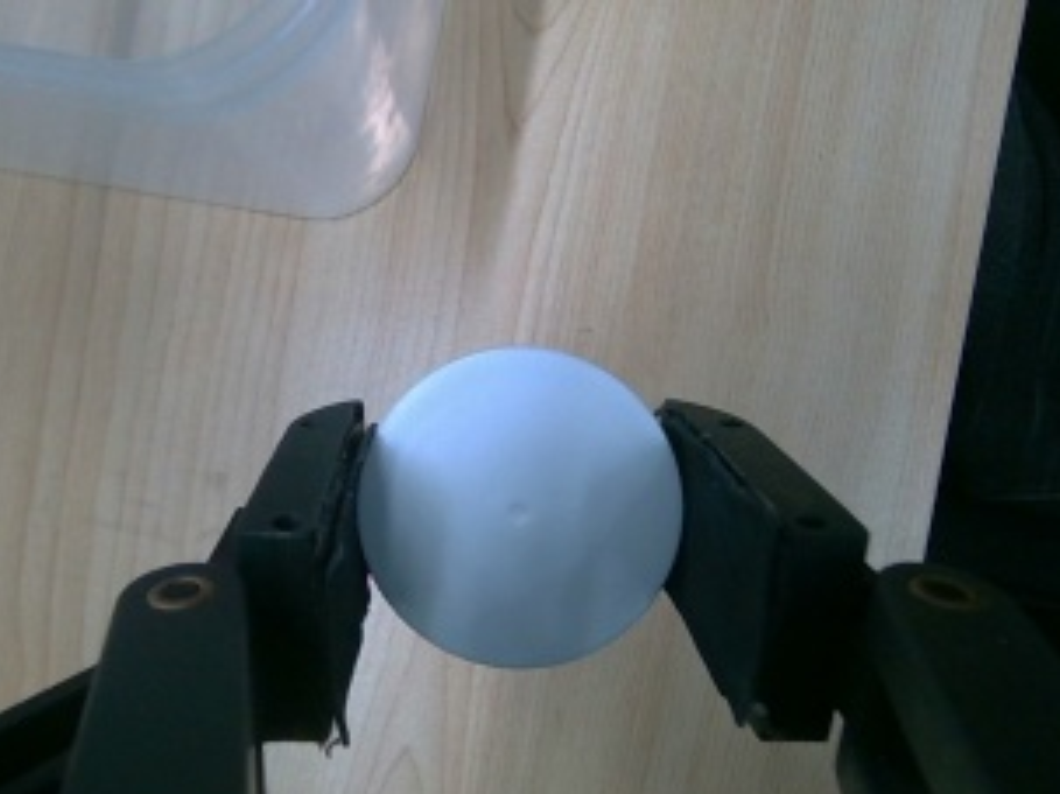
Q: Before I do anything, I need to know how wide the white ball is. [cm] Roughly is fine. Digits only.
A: 3
